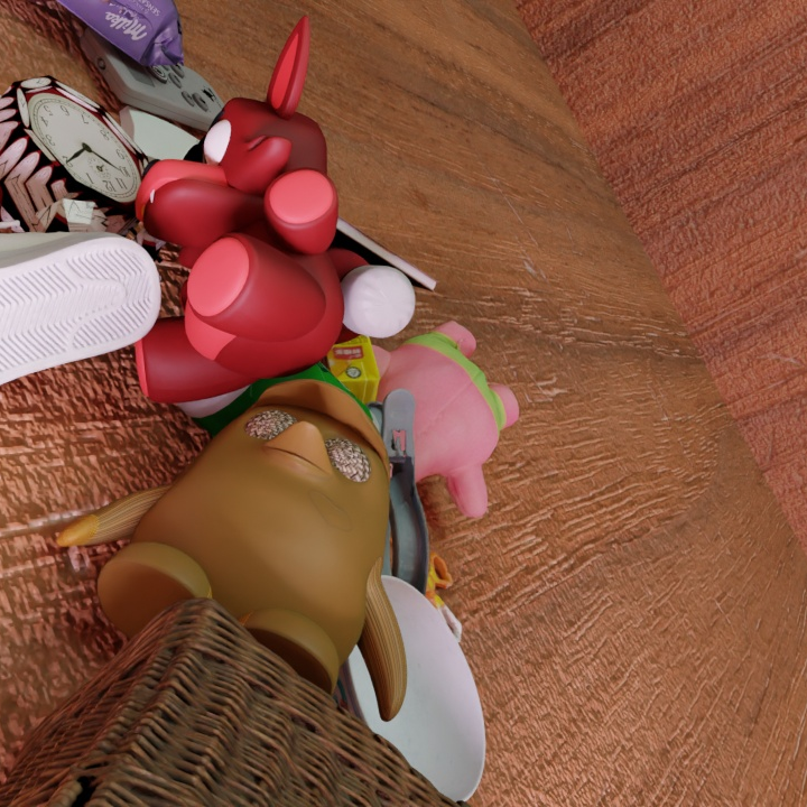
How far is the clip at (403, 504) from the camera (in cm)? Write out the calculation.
Edges: (393, 391), (408, 584)
Actual size across the line of sight ≈ 13.8 cm
Apparent size = √((408 − 393)² + (584 − 391)²) = 194 px
Focal length ≈ 1030 px
Distance = focal length × actual size ÷ apparent size = 1030 × 13.8 ÷ 194 = 73.3 cm
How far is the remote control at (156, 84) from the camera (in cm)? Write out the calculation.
Edges: (82, 50), (223, 105)
Actual size across the line of sight ≈ 12.7 cm
Apparent size = √((223 − 82)² + (105 − 50)²) = 151 px
Distance = focal length × actual size ÷ apparent size = 1030 × 12.7 ÷ 151 = 86.6 cm
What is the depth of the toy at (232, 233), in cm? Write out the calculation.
Edges: (304, 18), (157, 401)
Actual size across the line of sight ≈ 24.4 cm
Apparent size = √((304 − 157)² + (401 − 18)²) = 410 px
Distance = focal length × actual size ÷ apparent size = 1030 × 24.4 ÷ 410 = 61.3 cm
